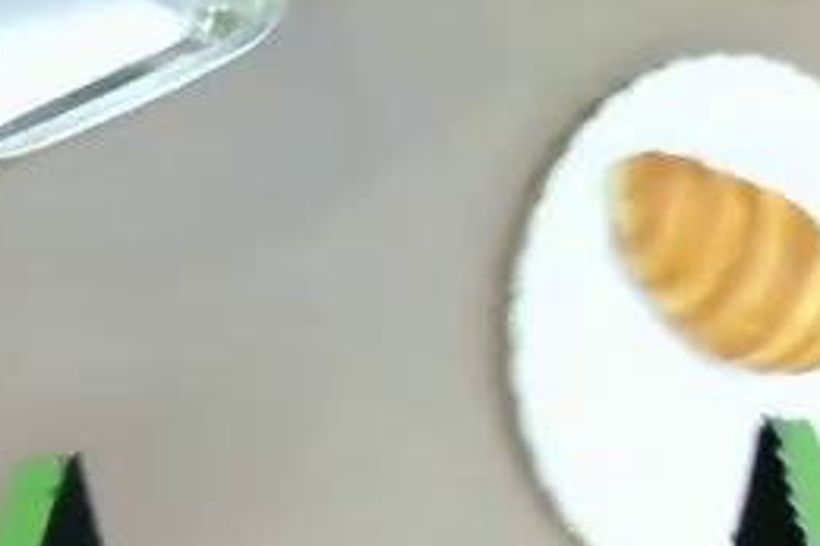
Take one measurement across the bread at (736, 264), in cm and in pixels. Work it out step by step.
Physical size ≈ 6.9 cm
Endpoints: (702, 353), (766, 189)
Apparent size = √((766 − 702)² + (353 − 189)²) = 176 px
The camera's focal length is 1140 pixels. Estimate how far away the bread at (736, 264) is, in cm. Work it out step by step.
Distance = focal length × physical size / apparent size = 1140 × 6.9 / 176 = 44.7 cm
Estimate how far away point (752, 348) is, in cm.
42.2
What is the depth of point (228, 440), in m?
0.382
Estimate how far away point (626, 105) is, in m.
0.437
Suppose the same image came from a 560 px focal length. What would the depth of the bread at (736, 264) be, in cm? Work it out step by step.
Distance = focal length × physical size / apparent size = 560 × 6.9 / 176 = 22.0 cm
